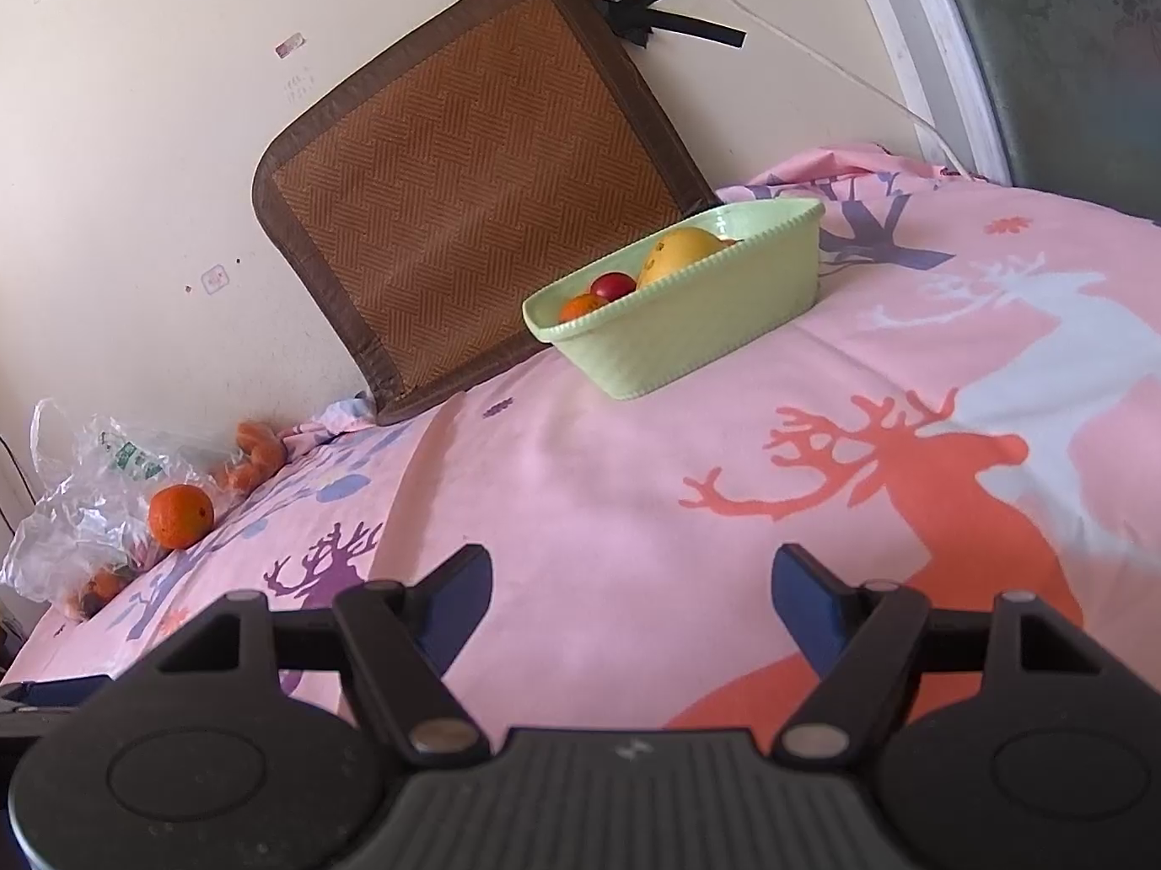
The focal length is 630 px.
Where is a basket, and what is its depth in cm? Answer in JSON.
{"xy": [701, 313], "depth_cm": 31.6}
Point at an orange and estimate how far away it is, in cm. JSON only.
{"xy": [181, 511], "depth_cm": 48.3}
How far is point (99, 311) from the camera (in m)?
0.566
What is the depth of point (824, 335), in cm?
30.0
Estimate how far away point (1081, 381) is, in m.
0.182
